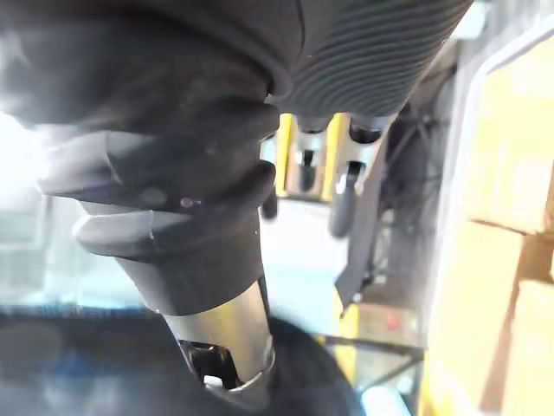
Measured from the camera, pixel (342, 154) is 13.8 cm away.
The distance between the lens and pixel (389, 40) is 6.3 cm.
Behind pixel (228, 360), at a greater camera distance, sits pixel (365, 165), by 3.5 cm.
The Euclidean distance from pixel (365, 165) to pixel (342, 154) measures 1.3 cm.
